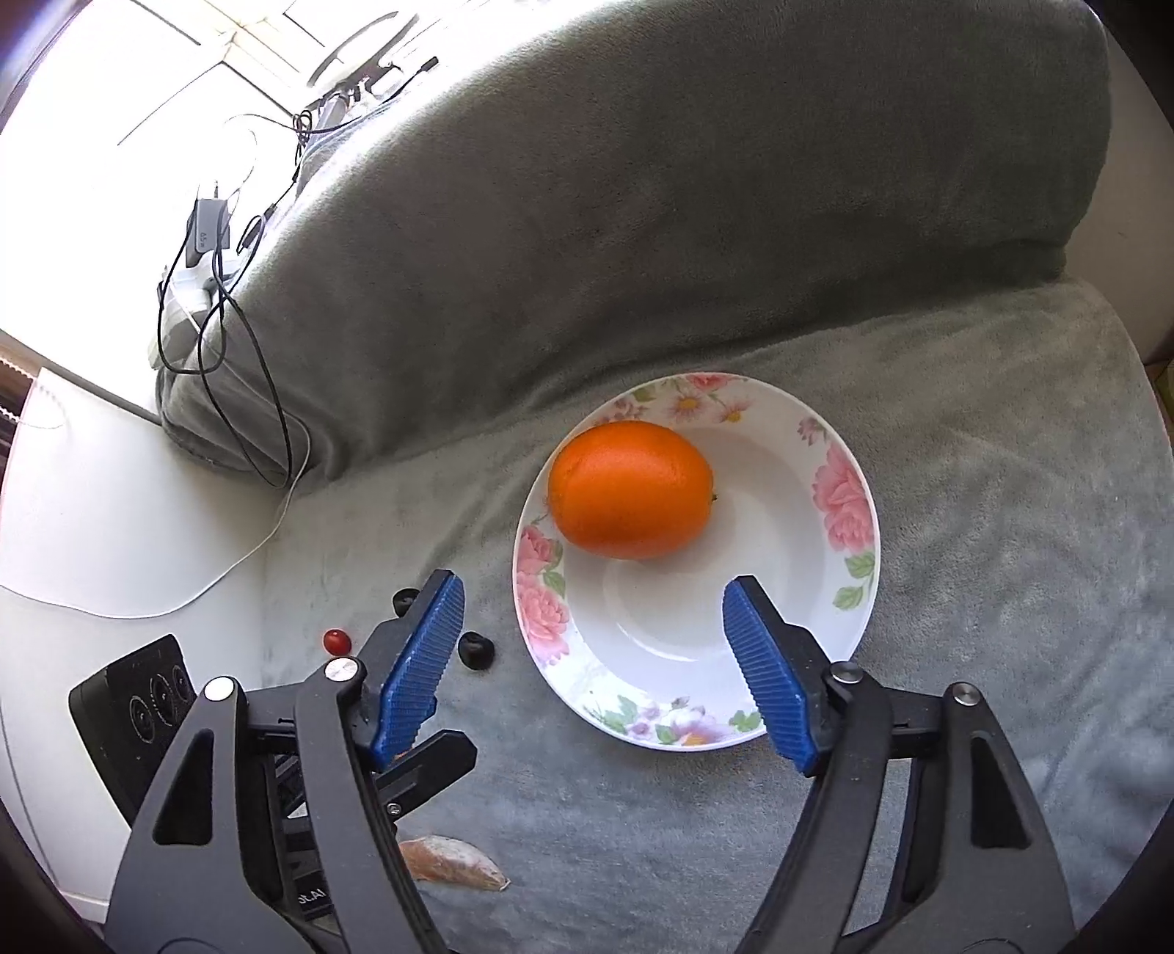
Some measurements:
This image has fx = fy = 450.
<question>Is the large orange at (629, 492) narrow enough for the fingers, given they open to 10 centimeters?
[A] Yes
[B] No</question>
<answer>A</answer>
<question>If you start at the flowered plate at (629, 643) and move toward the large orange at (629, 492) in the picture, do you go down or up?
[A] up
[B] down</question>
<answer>A</answer>
